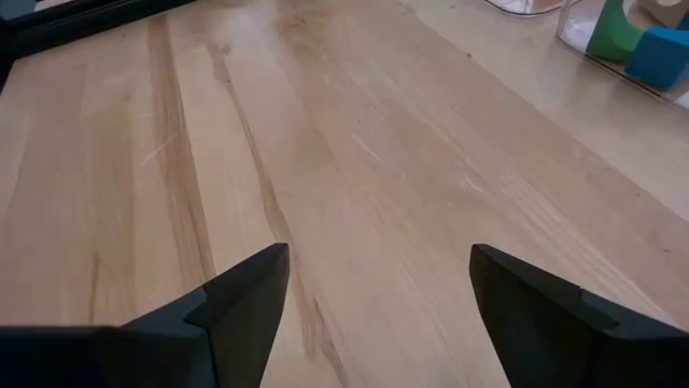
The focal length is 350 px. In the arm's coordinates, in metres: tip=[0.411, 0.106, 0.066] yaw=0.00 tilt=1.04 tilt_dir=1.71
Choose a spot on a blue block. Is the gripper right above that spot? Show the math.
Blue block: pixel (659, 60)
Where the gripper would land: (403, 326)
Error right in the image ≈ 0.176 m
Error up in the image ≈ 0.150 m
Image right, in the arm's axes = (cos(yaw), sin(yaw)) = (cos(0.00), sin(0.00)) = (1.000, 0.000)
Image up, in the arm's axes = (-sin(yaw), cos(yaw)) = (0.000, 1.000)
Move = error right · image right + error up · image up = 0.176 · (1.000, 0.000) + 0.150 · (0.000, 1.000) = (0.176, 0.150) m
New position = tip + move = (0.411, 0.106) + (0.176, 0.150) = (0.587, 0.256) m
Distance to move = √(0.176² + 0.150²) = 0.231 m
Lined up (within 0.02 m)? 0.231 ≥ 0.02, so no
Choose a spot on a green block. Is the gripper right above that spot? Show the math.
Green block: pixel (616, 37)
Where the gripper would land: (403, 326)
Error right in the image ≈ 0.165 m
Error up in the image ≈ 0.181 m
Image right, in the arm's axes = (cos(yaw), sin(yaw)) = (cos(0.00), sin(0.00)) = (1.000, 0.000)
Image up, in the arm's axes = (-sin(yaw), cos(yaw)) = (0.000, 1.000)
Move = error right · image right + error up · image up = 0.165 · (1.000, 0.000) + 0.181 · (0.000, 1.000) = (0.165, 0.181) m
New position = tip + move = (0.411, 0.106) + (0.165, 0.181) = (0.576, 0.287) m
Distance to move = √(0.165² + 0.181²) = 0.245 m
Lined up (within 0.02 m)? 0.245 ≥ 0.02, so no
